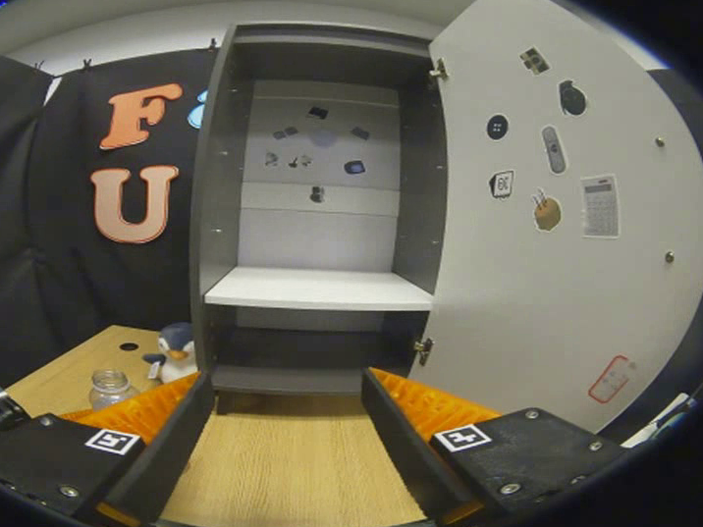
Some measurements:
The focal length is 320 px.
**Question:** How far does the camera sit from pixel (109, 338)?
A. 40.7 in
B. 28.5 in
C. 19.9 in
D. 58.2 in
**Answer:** B. 28.5 in

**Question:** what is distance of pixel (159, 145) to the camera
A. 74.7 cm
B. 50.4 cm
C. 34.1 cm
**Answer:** A. 74.7 cm

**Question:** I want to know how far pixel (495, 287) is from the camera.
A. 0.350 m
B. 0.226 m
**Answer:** A. 0.350 m

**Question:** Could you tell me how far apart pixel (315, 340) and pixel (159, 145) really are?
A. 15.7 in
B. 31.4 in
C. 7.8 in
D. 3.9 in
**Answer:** B. 31.4 in

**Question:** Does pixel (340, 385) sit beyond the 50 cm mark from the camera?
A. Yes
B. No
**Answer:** A. Yes

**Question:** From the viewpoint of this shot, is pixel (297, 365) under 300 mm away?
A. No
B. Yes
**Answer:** A. No

